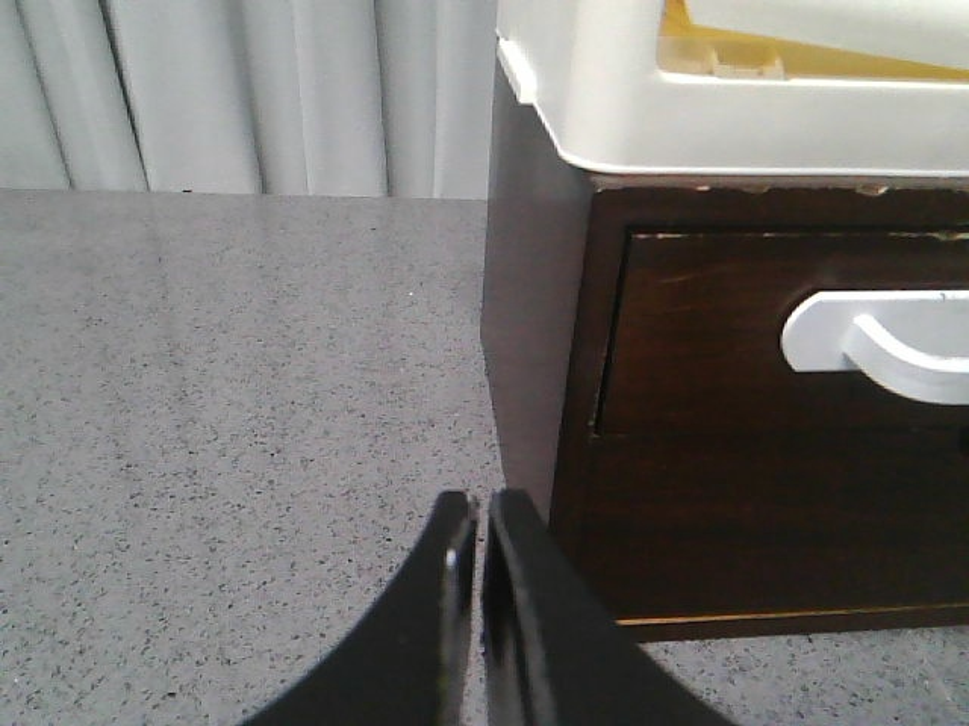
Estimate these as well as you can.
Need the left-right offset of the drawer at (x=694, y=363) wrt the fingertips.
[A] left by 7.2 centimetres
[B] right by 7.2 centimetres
[B]
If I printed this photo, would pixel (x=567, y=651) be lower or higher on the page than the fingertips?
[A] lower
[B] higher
[A]
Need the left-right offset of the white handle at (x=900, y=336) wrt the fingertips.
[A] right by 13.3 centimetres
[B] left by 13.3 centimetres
[A]
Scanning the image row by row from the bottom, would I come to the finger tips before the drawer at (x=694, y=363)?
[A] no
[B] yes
[B]
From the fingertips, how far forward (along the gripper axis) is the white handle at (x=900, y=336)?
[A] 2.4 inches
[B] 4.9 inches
[B]
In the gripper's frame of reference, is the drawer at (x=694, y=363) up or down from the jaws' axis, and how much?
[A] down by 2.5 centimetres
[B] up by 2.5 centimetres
[A]
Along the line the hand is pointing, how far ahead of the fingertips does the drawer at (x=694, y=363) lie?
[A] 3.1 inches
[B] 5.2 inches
[B]
